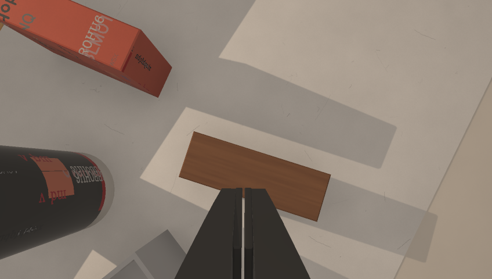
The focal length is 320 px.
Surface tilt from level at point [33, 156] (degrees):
90°
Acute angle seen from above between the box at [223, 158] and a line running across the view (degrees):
18°
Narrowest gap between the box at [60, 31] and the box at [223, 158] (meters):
0.046 m
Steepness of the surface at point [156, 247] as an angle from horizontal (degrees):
90°
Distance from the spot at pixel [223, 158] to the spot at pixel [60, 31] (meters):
0.122 m
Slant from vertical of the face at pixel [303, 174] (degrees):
90°
